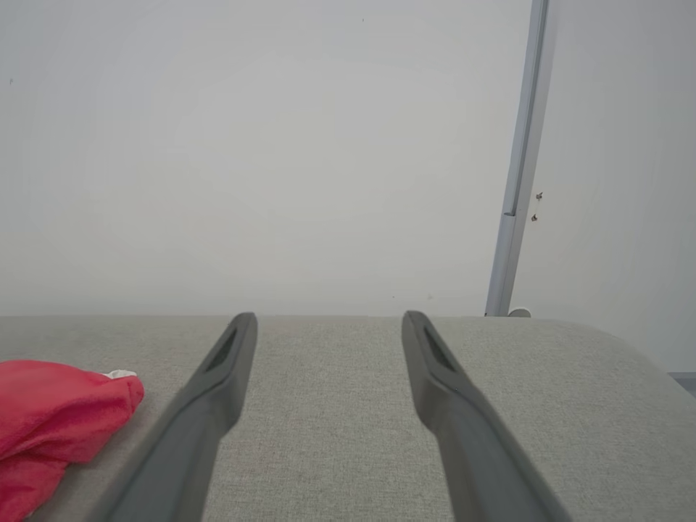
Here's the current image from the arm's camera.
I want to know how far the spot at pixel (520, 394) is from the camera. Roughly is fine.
34 cm

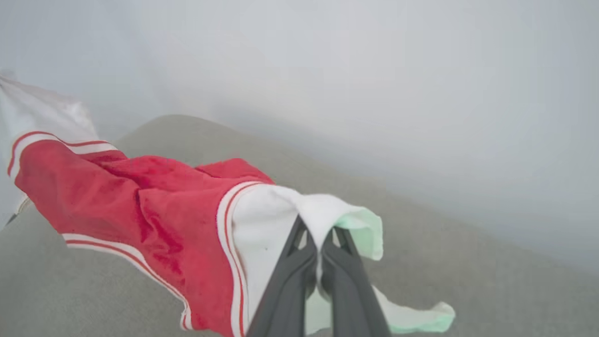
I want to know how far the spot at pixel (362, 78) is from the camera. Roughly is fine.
48 cm

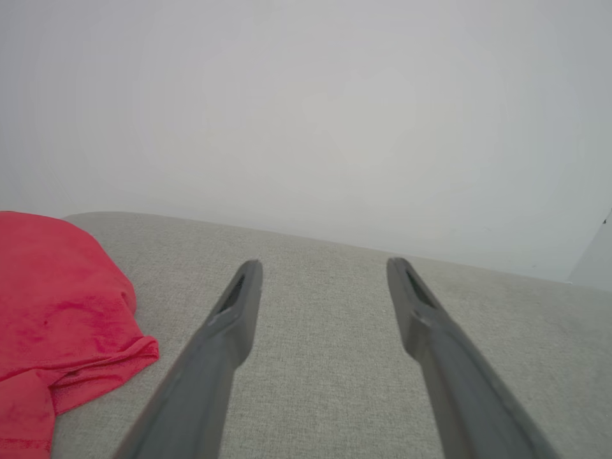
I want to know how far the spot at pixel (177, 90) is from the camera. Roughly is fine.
54 cm

